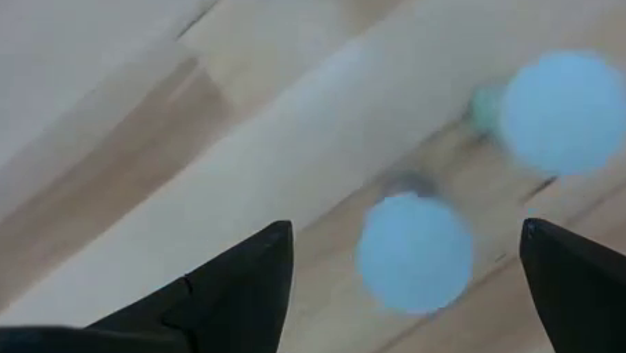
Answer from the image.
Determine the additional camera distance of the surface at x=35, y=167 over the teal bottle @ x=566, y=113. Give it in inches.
About 3.8 in
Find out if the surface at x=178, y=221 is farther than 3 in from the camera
Yes
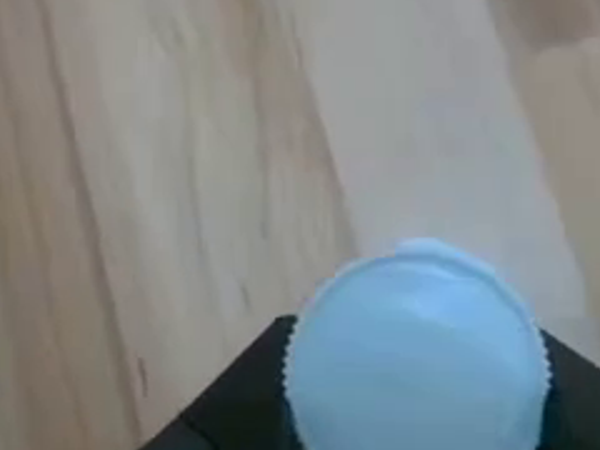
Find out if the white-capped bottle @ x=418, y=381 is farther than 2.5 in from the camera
Yes
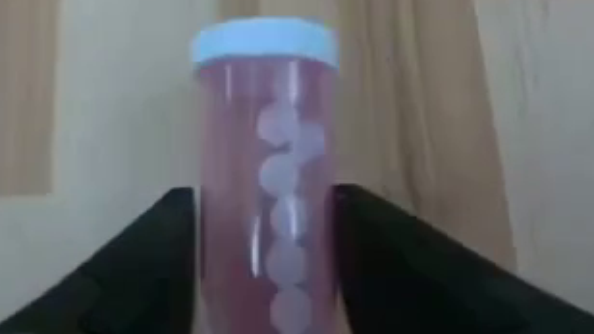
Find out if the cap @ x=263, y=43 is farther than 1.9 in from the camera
Yes
